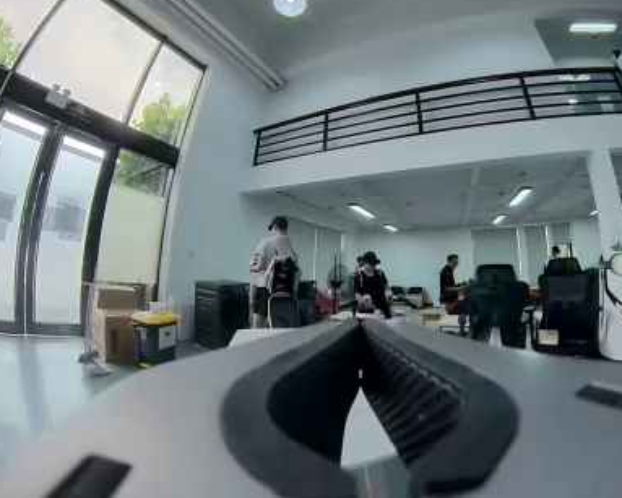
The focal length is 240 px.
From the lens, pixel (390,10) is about 119 in away.
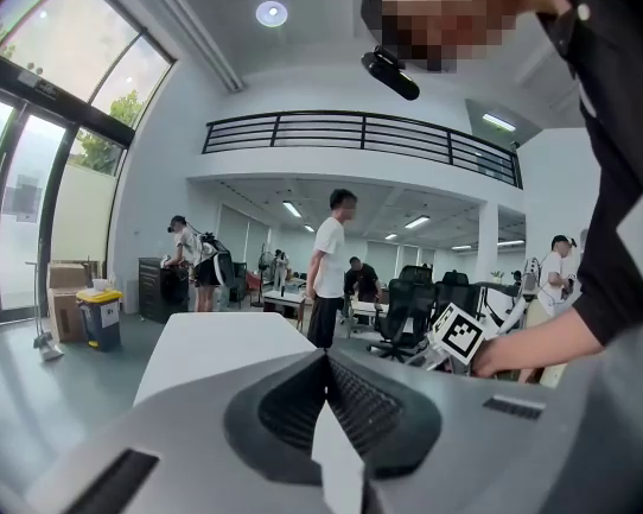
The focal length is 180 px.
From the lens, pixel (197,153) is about 117 in away.
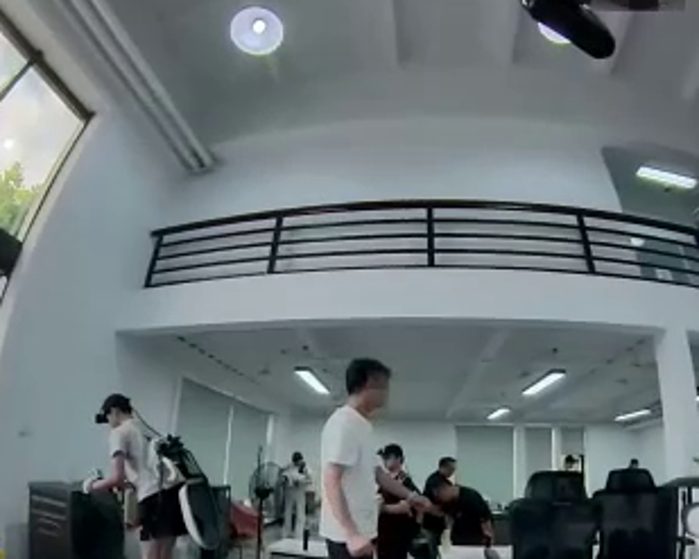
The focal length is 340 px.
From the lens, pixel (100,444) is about 109 in away.
